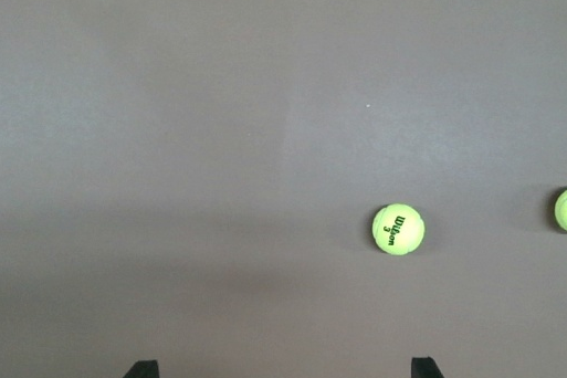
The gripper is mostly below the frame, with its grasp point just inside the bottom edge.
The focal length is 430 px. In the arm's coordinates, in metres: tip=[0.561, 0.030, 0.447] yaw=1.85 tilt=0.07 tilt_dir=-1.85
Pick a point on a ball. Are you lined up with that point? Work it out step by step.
Ball: at (398, 226)
Where the gripper would land: (323, 228)
Error right in the image ≈ 0.098 m
Error up in the image ≈ 0.009 m
Image right, in the arm's axes = (cos(yaw), sin(yaw)) = (cos(1.85), sin(1.85)) = (-0.276, 0.961)
Image up, in the arm's axes = (-sin(yaw), cos(yaw)) = (-0.961, -0.276)
Move = error right · image right + error up · image up = 0.098 · (-0.276, 0.961) + 0.009 · (-0.961, -0.276) = (-0.036, 0.092) m
New position = tip + move = (0.561, 0.030) + (-0.036, 0.092) = (0.525, 0.122) m
Length of the move = √((-0.036)² + 0.092²) = 0.099 m
Lined up (within 0.02 m)? 0.099 ≥ 0.02, so no
